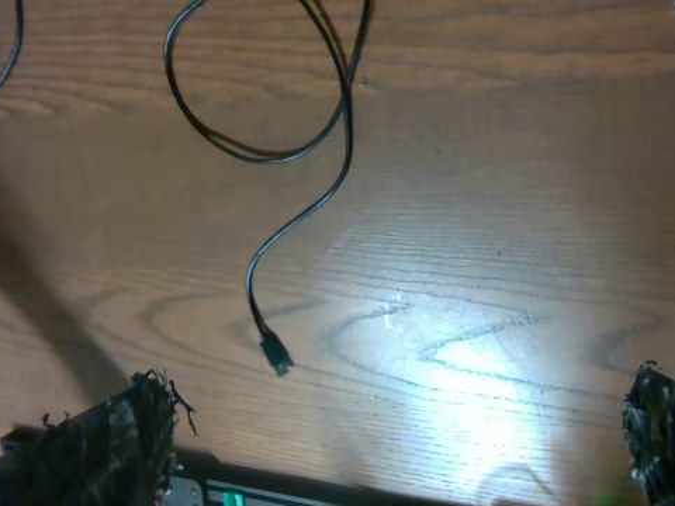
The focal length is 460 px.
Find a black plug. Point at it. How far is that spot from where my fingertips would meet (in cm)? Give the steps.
Where the fingertips would meet: pixel (387, 418), depth ≈ 9.5 cm
Black plug: pixel (272, 345), depth ≈ 44.3 cm
Forward = object depth - fingertip depth = 44.3 - 9.5 = 34.8 cm
Right of the fingertips ≈ -11.3 cm
Down from the fingertips ≈ 5.6 cm
Straight-line distance = sqrt(forward^2 + right^2 + down^2) = sqrt(34.8^2 + (-11.3)^2 + 5.6^2) = 37.0 cm
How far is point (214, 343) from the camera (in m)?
0.466
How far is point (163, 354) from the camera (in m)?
0.488
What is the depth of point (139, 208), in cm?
45.1
